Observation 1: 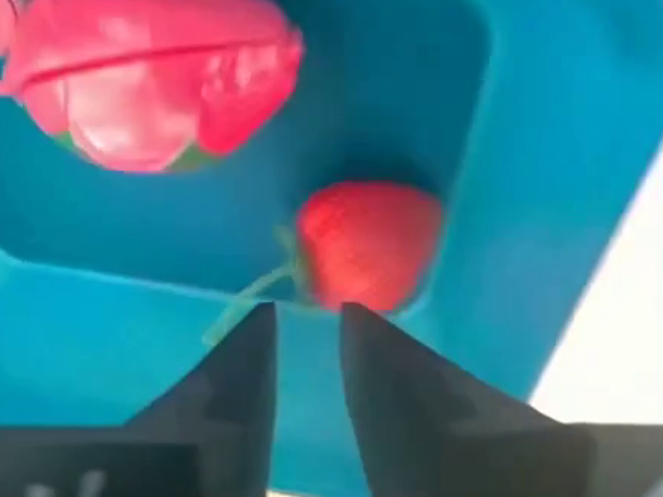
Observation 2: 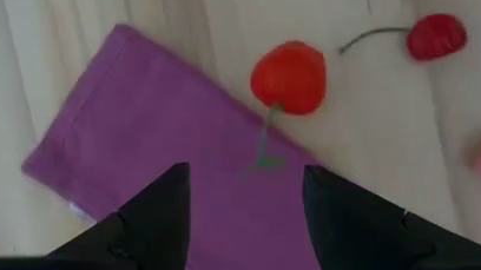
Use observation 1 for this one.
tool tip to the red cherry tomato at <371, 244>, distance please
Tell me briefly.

Around 3.5 centimeters, I'd say.

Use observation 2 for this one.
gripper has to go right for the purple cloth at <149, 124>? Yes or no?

no

